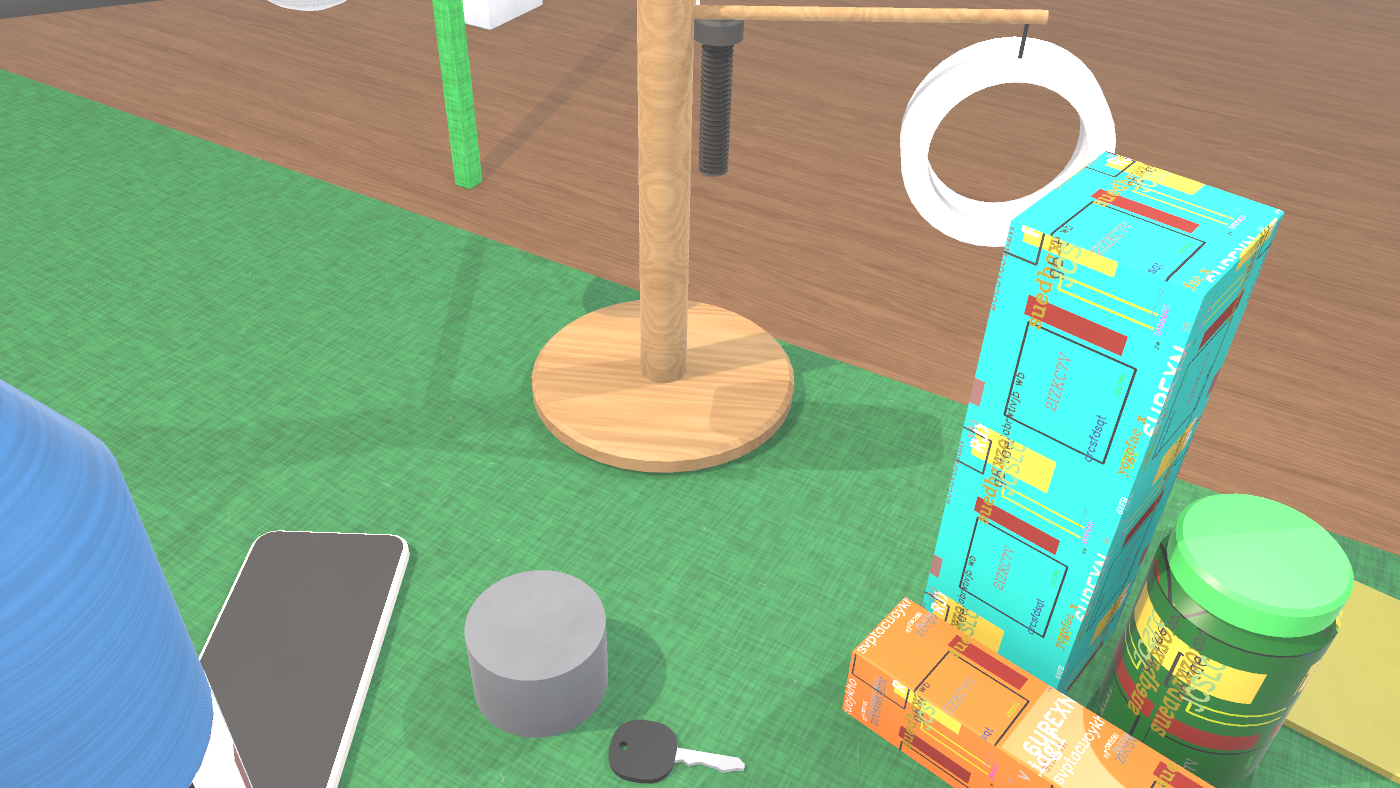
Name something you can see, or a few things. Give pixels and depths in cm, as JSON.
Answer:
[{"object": "cylinder", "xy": [537, 653], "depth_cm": 44.7}, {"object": "bolt", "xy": [716, 91], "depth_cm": 68.1}]

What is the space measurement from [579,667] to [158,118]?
235.2cm

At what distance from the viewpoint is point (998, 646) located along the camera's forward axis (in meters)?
0.469

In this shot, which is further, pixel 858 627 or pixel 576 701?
pixel 858 627

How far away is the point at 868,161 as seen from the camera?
2309 millimetres

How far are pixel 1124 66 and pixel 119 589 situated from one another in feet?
9.561

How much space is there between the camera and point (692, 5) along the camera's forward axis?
0.501m

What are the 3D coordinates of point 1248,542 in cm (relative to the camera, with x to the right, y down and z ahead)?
(20.3, 5.5, 40.7)

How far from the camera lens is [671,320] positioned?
60.2 centimetres

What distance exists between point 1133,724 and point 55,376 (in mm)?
604

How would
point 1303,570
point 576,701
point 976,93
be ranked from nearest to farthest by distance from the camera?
1. point 1303,570
2. point 576,701
3. point 976,93

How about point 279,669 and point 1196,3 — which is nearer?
point 279,669

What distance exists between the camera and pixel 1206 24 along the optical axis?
2.999m

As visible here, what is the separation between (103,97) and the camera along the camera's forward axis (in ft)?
8.064

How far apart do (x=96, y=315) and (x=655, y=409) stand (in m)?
0.368

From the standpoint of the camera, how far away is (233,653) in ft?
1.578

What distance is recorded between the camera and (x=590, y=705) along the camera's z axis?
18.36 inches

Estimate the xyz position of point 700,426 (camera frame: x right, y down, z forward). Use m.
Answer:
(0.000, 0.018, 0.600)
